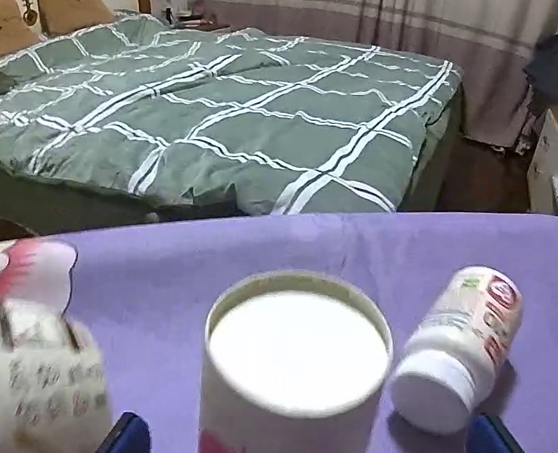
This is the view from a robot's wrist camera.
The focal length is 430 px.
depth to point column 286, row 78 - 134 cm.
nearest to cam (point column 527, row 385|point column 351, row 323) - Point column 351, row 323.
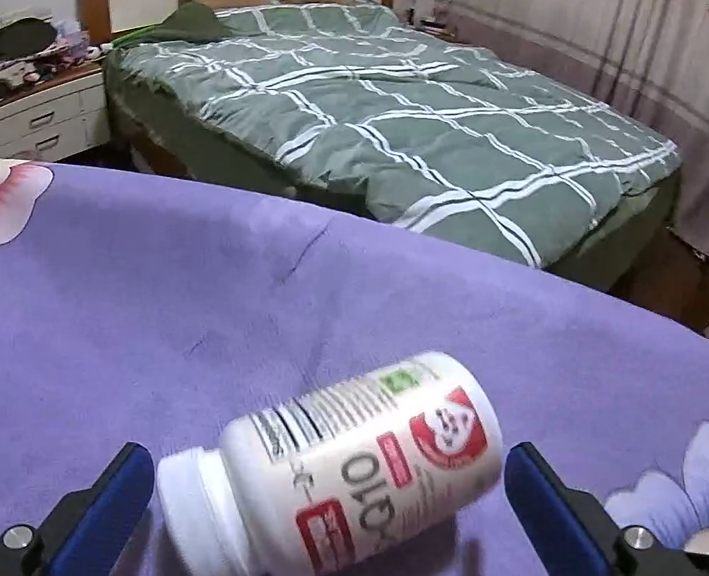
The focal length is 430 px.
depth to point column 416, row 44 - 165 cm.
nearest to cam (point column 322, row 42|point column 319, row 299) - Point column 319, row 299.
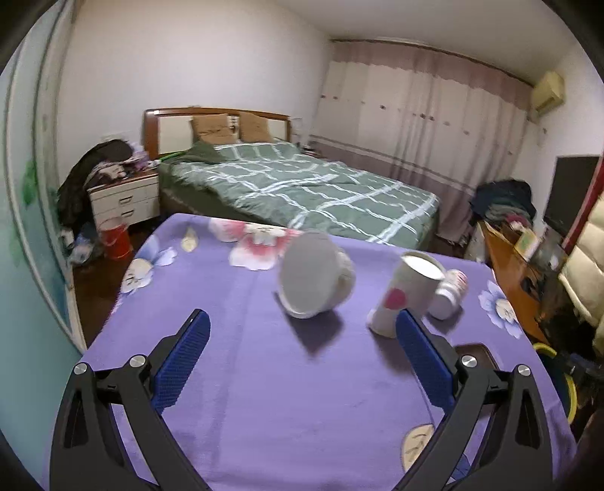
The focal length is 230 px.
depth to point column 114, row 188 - 122 cm.
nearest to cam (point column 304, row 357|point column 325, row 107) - Point column 304, row 357.
